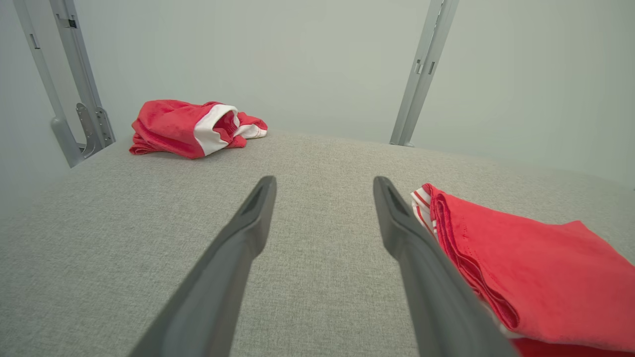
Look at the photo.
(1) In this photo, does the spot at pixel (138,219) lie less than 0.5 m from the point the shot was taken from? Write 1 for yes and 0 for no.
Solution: 1
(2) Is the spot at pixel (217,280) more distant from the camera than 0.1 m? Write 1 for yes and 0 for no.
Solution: 0
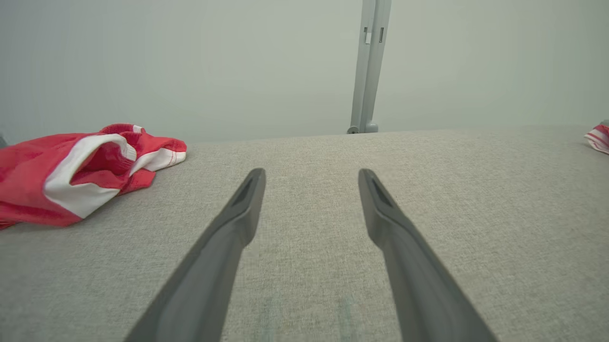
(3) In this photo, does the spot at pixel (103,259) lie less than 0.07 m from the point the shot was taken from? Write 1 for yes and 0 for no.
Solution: 0
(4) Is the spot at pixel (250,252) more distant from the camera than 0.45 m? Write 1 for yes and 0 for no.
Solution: 0
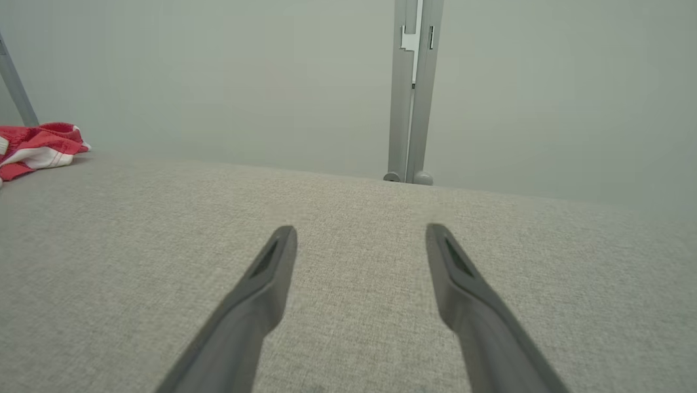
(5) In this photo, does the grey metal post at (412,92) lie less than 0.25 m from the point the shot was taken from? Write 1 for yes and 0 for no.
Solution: 0
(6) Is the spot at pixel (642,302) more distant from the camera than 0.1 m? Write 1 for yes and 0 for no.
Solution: 1
